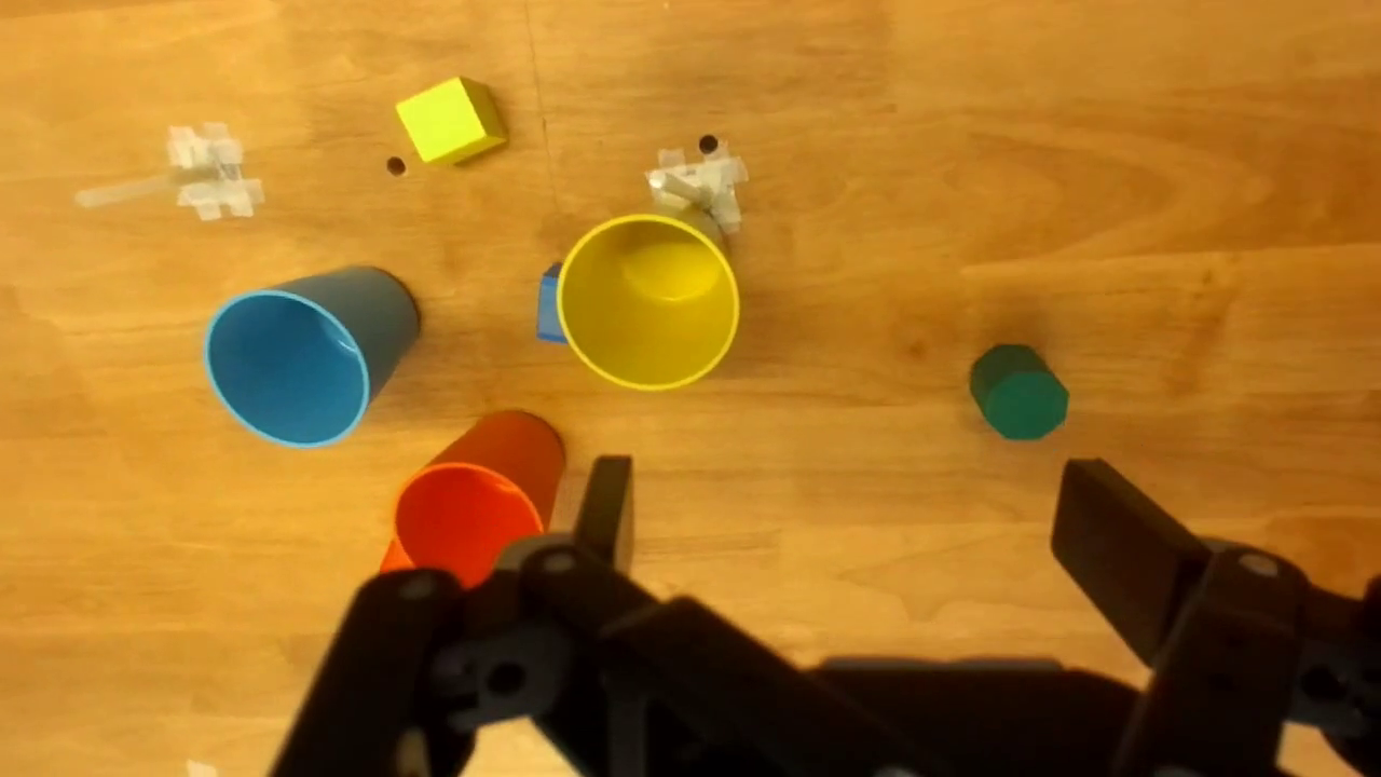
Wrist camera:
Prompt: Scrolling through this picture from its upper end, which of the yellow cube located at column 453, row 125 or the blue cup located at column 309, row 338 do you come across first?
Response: the yellow cube

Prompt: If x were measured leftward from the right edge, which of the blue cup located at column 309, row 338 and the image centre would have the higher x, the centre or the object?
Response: the object

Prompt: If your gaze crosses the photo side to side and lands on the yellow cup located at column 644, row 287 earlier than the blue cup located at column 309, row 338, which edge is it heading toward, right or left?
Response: left

